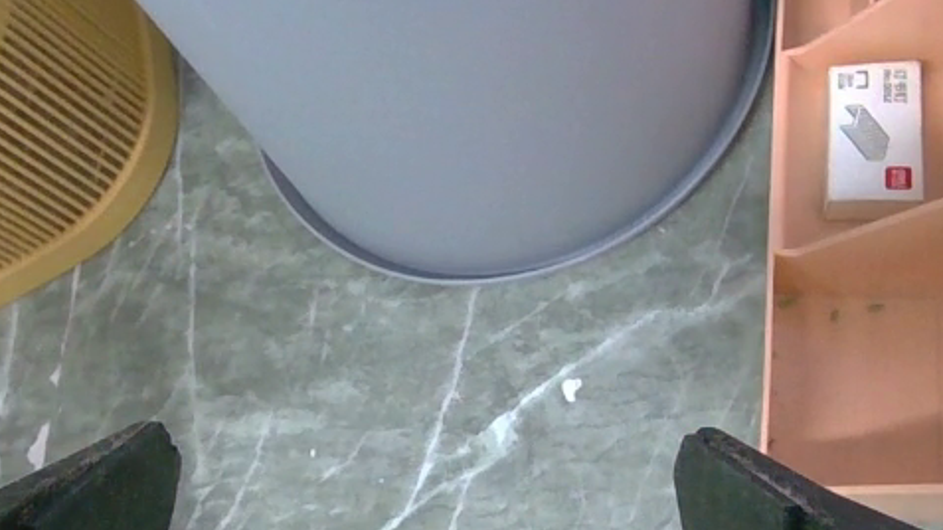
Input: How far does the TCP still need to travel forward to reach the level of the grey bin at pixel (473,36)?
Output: 5.5 in
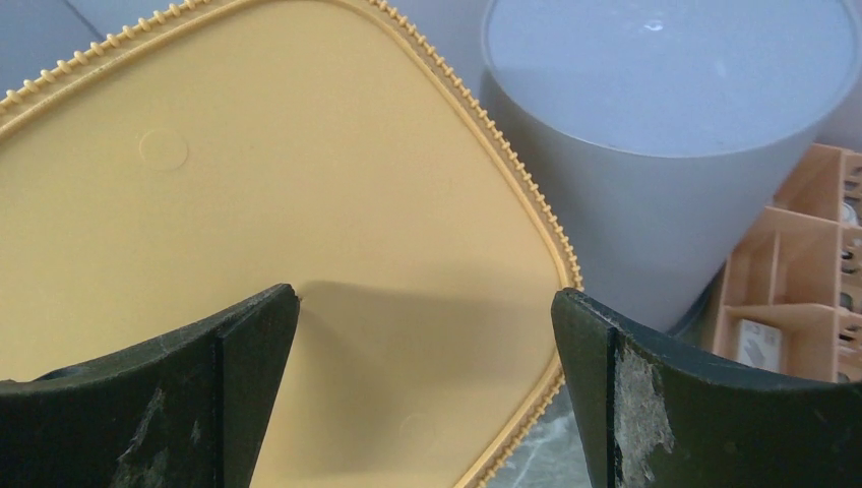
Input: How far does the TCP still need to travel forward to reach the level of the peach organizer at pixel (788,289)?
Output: 5.5 in
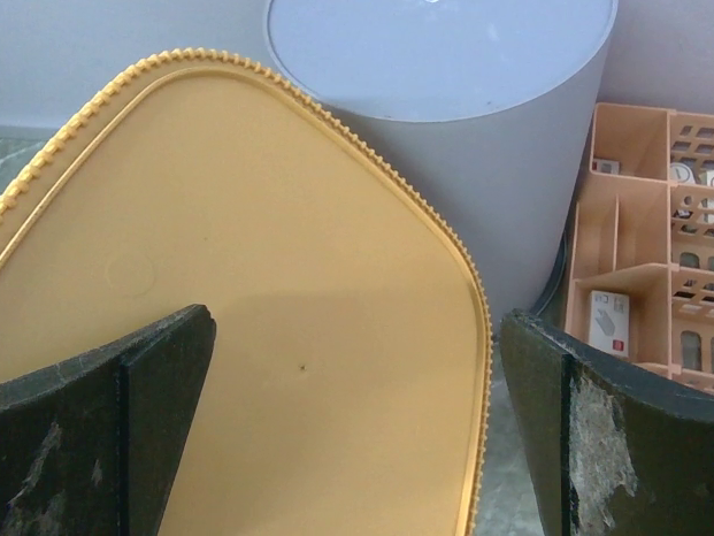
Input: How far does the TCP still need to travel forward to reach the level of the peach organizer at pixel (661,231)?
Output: 7.5 in
